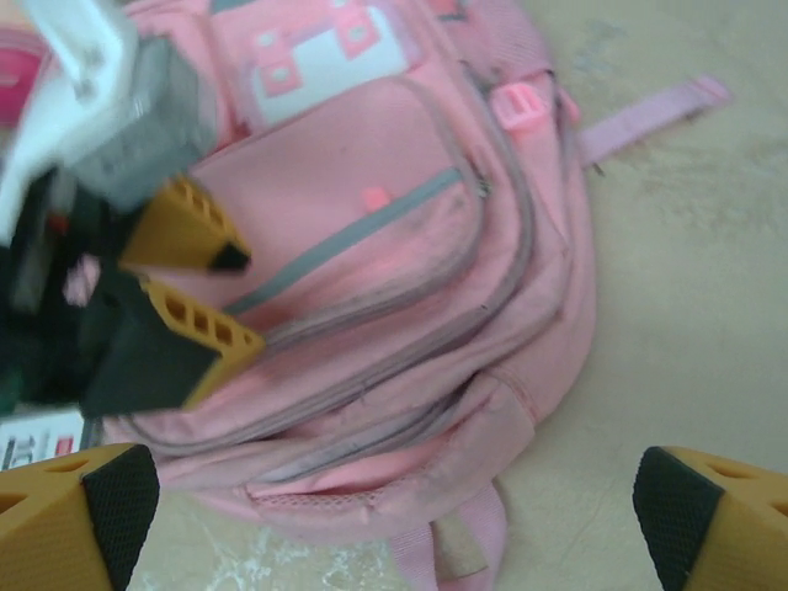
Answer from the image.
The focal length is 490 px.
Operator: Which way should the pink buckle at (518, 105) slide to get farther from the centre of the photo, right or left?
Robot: Right
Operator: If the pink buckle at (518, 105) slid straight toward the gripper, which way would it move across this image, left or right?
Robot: Left
